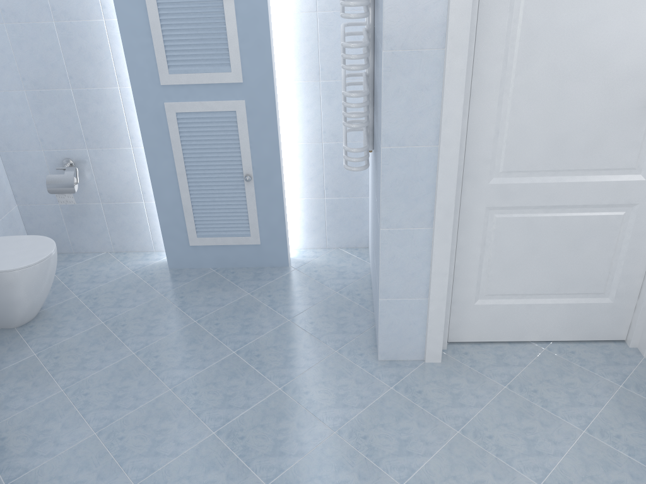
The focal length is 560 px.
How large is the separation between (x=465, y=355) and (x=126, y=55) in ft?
6.90

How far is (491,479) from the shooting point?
195 centimetres

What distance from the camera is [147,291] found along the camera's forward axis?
3.05 m

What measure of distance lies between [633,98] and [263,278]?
6.43 feet

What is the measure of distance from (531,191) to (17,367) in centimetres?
236

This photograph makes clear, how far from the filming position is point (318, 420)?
2.21 meters

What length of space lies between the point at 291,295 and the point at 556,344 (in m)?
1.31

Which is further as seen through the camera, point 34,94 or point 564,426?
point 34,94

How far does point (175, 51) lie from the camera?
2.64 m

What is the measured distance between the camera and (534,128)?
6.79 ft

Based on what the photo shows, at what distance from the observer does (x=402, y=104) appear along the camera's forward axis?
192 cm

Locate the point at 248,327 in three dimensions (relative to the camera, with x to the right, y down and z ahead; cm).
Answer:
(-37, 42, 274)

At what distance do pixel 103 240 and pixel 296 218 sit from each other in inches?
46.6

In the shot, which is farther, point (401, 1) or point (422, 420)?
point (422, 420)

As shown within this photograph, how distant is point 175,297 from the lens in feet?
9.80

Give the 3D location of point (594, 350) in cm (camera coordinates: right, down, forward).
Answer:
(122, 48, 250)

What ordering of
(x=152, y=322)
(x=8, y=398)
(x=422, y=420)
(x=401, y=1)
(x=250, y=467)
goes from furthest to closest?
(x=152, y=322) > (x=8, y=398) > (x=422, y=420) > (x=250, y=467) > (x=401, y=1)

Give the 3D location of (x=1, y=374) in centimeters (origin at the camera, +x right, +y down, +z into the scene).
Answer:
(-145, 59, 252)

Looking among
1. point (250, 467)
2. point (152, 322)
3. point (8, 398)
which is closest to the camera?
point (250, 467)

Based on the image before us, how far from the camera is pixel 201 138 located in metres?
2.84

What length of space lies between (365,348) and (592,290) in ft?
3.34

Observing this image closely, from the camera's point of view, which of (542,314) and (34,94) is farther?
(34,94)

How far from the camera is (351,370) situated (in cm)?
245
